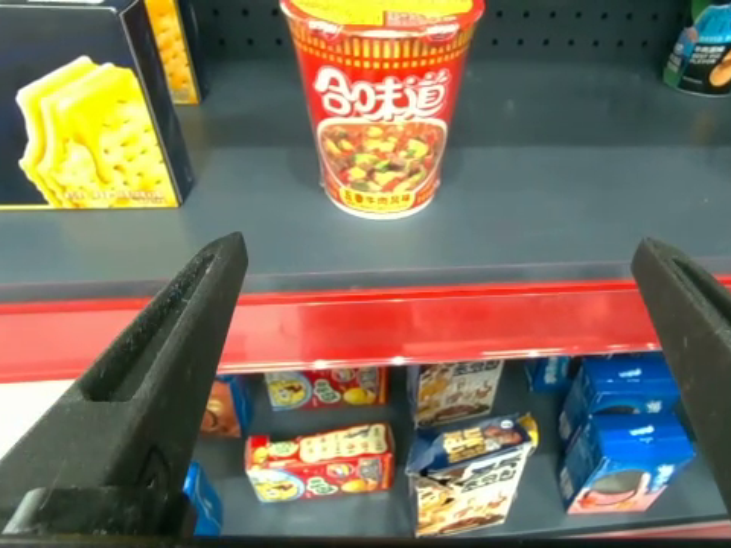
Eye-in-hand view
[request] Is the point at 229,70 or is the point at 372,187 the farther one from the camera?
[reply] The point at 229,70.
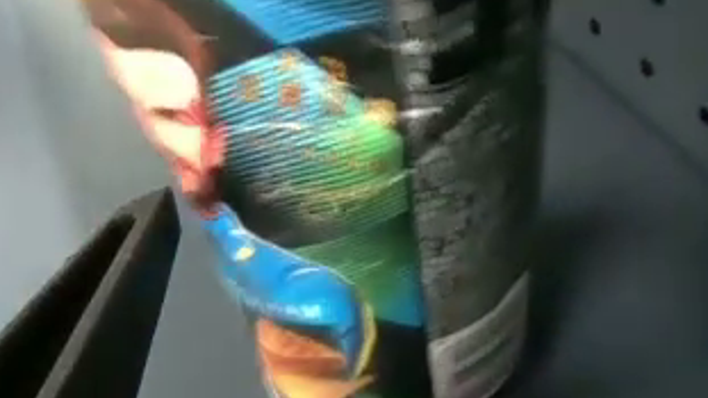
[request] Is the point at 360,255 or is the point at 224,21 the farther one from the camera?
[reply] The point at 360,255.
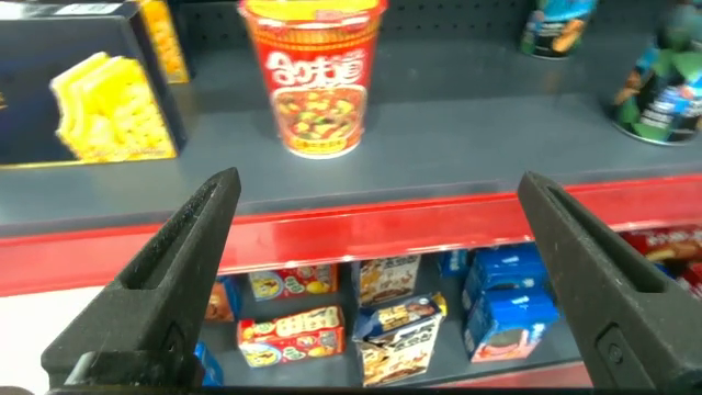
[request] Is the point at 193,43 or is the point at 478,337 the farther one from the camera?
[reply] The point at 478,337.
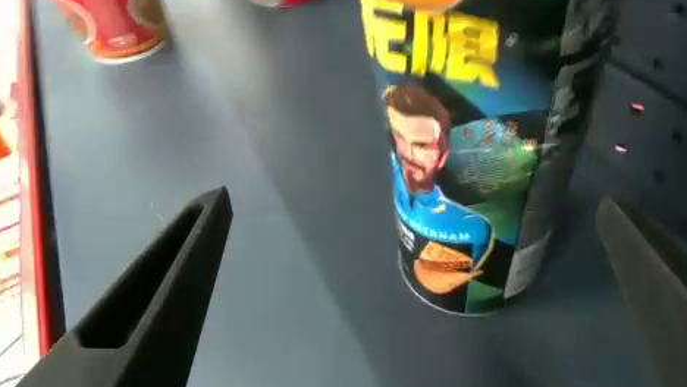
[request] Is the point at 564,28 or is the point at 364,383 the farther one from the camera?
[reply] The point at 364,383.
